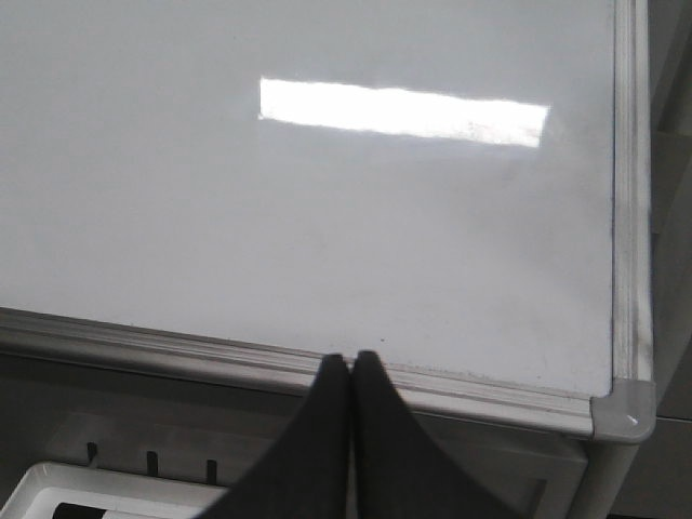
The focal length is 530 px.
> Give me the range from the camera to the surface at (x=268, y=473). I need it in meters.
0.071 meters.
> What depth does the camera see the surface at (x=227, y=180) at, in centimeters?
29.0 centimeters.
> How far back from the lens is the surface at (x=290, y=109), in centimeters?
30.1 centimeters.
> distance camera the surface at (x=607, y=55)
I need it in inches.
12.4 inches.
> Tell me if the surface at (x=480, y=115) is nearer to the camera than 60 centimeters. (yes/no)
Yes.
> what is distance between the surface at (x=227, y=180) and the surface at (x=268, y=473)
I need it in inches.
9.3 inches.
